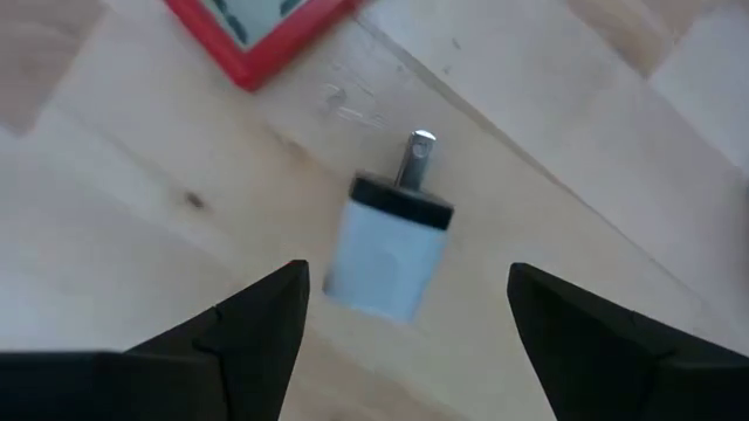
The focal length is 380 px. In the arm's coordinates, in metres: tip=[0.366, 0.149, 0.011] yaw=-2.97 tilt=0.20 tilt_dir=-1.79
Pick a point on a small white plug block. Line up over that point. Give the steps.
Small white plug block: at (390, 243)
Where the gripper would land: (412, 277)
Error right in the image ~ -0.008 m
Error up in the image ~ 0.014 m
Image right, in the arm's axes = (cos(yaw), sin(yaw)) = (cos(-2.97), sin(-2.97)) = (-0.985, -0.171)
Image up, in the arm's axes = (-sin(yaw), cos(yaw)) = (0.171, -0.985)
Move = error right * image right + error up * image up = -0.008 * (-0.985, -0.171) + 0.014 * (0.171, -0.985) = (0.010, -0.012) m
Target = tip + move = (0.366, 0.149) + (0.010, -0.012) = (0.376, 0.137) m
Distance to move = sqrt(0.010**2 + (-0.012)**2) = 0.016 m
Lined up already (within 0.02 m)? 0.016 < 0.02, so yes
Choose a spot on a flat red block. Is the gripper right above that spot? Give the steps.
Flat red block: at (263, 28)
Where the gripper would land: (412, 277)
Error right in the image ~ -0.040 m
Error up in the image ~ 0.067 m
Image right, in the arm's axes = (cos(yaw), sin(yaw)) = (cos(-2.97), sin(-2.97)) = (-0.985, -0.171)
Image up, in the arm's axes = (-sin(yaw), cos(yaw)) = (0.171, -0.985)
Move = error right * image right + error up * image up = -0.040 * (-0.985, -0.171) + 0.067 * (0.171, -0.985) = (0.051, -0.059) m
Target = tip + move = (0.366, 0.149) + (0.051, -0.059) = (0.417, 0.090) m
Distance to move = sqrt(0.051**2 + (-0.059)**2) = 0.078 m
Lined up (within 0.02 m)? 0.078 >= 0.02, so no
